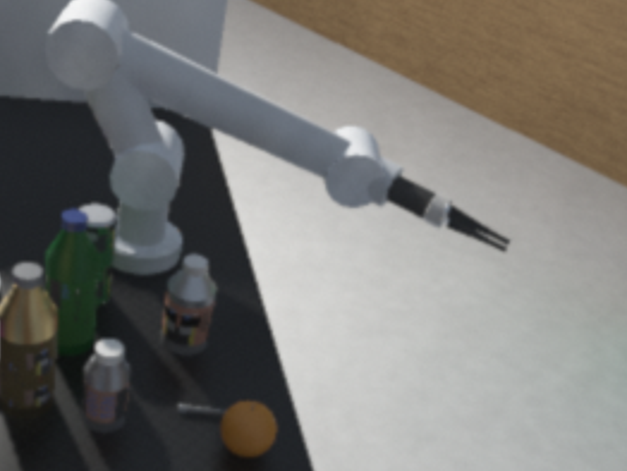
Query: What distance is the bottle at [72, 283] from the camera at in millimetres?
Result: The bottle at [72, 283] sits about 1016 millimetres away.
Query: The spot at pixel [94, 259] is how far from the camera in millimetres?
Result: Roughly 1026 millimetres from the viewpoint.
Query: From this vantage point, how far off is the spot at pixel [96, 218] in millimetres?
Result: Roughly 1106 millimetres.
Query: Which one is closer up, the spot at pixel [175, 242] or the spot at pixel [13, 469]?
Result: The spot at pixel [13, 469] is the nearer one.
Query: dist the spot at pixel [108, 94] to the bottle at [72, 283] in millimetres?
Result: Estimated: 266 millimetres.
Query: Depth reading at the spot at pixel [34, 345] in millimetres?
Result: Somewhere near 916 millimetres.
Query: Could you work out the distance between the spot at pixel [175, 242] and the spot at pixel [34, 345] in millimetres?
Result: About 389 millimetres.
